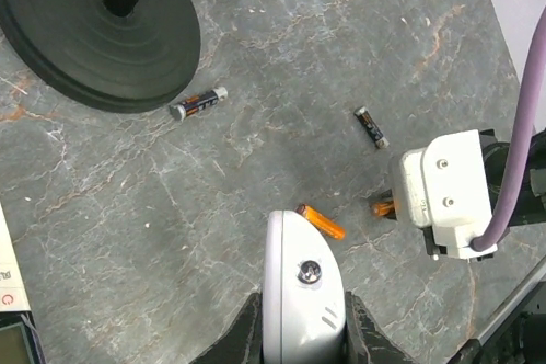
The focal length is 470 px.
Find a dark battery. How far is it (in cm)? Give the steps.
Pixel: (376, 135)
Edges: (358, 108), (384, 147)
Size in pixels = √((384 − 358)² + (147 − 108)²) = 47 px
Real size ≈ 4.2 cm
Depth = focal length × real size / size in pixels = 470 × 4.2 / 47 = 42.0 cm
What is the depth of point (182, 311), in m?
0.284
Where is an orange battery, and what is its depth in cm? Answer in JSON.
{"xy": [335, 230], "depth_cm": 36.7}
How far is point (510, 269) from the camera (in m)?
0.552
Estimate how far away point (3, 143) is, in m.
0.237
